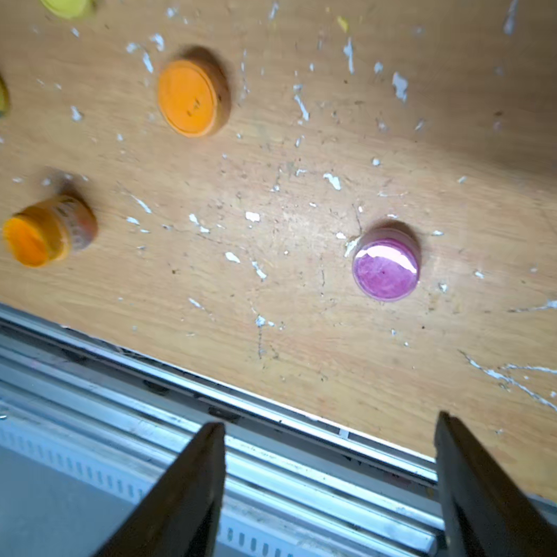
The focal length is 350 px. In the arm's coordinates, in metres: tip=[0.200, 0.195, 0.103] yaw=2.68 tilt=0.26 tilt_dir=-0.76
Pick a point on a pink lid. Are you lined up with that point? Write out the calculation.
Pink lid: pixel (386, 264)
Where the gripper would land: (368, 276)
Offset right in the image ≈ 0.009 m
Offset up in the image ≈ 0.008 m
Image right, in the arm's axes = (cos(yaw), sin(yaw)) = (cos(2.68), sin(2.68)) = (-0.895, 0.445)
Image up, in the arm's axes = (-sin(yaw), cos(yaw)) = (-0.445, -0.895)
Move = offset right · image right + offset up · image up = 0.009 · (-0.895, 0.445) + 0.008 · (-0.445, -0.895) = (-0.012, -0.003) m
Goal = tip + move = (0.200, 0.195) + (-0.012, -0.003) = (0.188, 0.192) m
Distance to move = √((-0.012)² + (-0.003)²) = 0.012 m
Lined up (within 0.02 m)? 0.012 < 0.02, so yes
